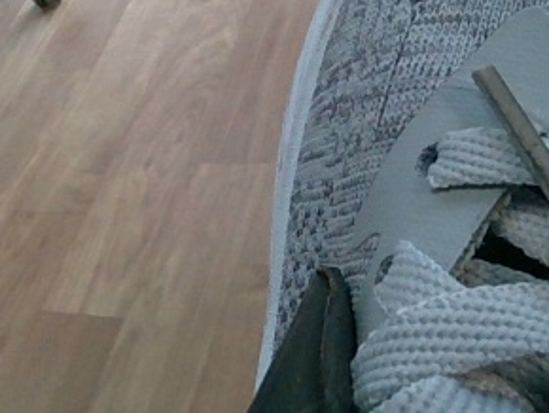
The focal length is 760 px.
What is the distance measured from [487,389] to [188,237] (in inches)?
28.22

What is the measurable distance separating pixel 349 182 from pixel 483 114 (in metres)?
0.019

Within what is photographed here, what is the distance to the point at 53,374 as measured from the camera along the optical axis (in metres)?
0.741

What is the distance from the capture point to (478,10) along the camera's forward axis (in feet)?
0.335

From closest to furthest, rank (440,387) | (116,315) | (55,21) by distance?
(440,387), (116,315), (55,21)

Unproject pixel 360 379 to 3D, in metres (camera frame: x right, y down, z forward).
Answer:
(0.008, 0.016, 0.075)

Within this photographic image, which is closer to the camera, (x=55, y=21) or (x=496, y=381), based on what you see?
(x=496, y=381)

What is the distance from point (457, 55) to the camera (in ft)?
0.326

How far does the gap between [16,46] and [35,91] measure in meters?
0.141

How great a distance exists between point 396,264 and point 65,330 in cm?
72.9

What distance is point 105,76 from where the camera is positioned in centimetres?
99.6

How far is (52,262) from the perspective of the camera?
82.5 centimetres

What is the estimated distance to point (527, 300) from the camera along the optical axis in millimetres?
71

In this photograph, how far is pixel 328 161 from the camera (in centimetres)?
10.3

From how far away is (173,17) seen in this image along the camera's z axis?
1027 mm

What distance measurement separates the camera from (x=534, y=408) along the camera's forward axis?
7.2cm

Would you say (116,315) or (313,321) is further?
(116,315)

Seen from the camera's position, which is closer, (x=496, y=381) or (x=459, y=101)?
(x=496, y=381)

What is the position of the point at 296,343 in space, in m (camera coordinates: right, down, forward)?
(0.002, 0.013, 0.075)

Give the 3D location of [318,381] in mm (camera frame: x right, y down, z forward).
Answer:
(4, 16, 72)

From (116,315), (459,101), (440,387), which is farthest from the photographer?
(116,315)

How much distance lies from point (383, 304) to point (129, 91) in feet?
2.991

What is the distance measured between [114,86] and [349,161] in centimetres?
91.5
